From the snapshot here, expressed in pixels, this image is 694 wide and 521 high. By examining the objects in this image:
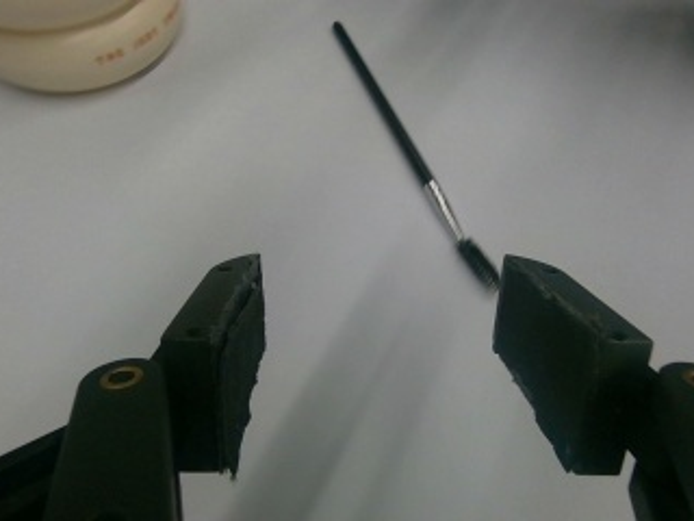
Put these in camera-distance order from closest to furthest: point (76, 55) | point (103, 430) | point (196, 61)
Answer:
point (103, 430) → point (76, 55) → point (196, 61)

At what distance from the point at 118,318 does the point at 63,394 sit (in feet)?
0.101

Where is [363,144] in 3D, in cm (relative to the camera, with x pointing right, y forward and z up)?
(0.7, 21.9, 5.4)

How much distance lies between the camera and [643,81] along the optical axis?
0.251 metres

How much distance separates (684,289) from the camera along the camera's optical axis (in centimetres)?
19.6

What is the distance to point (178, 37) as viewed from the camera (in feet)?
0.797

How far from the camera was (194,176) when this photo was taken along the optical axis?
0.204 meters

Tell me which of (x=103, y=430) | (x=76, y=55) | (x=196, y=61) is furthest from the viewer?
(x=196, y=61)

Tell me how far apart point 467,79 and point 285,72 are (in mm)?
93

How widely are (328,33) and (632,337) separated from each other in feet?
0.761

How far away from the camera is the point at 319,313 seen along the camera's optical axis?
0.180 m

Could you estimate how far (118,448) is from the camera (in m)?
0.053

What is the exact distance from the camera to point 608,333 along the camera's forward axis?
0.070m

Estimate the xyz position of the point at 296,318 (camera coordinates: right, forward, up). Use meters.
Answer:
(-0.019, 0.178, -0.022)

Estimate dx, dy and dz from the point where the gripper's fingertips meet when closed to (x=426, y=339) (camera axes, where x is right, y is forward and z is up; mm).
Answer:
(22, 65, -22)

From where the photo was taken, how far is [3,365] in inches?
6.40

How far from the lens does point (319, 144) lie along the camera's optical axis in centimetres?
21.7

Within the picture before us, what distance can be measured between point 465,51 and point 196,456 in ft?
0.807

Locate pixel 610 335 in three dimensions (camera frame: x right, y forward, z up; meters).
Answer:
(0.039, 0.070, -0.011)

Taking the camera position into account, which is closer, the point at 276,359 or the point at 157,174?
the point at 276,359

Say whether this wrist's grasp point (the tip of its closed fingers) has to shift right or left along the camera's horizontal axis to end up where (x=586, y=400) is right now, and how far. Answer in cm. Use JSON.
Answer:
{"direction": "right", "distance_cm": 2.8}

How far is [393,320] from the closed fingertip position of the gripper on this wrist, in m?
0.070

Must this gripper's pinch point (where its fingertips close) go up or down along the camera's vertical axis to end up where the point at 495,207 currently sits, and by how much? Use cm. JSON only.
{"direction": "up", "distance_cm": 3.1}

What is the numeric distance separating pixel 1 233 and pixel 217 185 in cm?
8.7

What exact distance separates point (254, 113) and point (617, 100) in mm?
185

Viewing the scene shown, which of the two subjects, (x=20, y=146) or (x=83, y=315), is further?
(x=20, y=146)

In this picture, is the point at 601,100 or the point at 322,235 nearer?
the point at 322,235
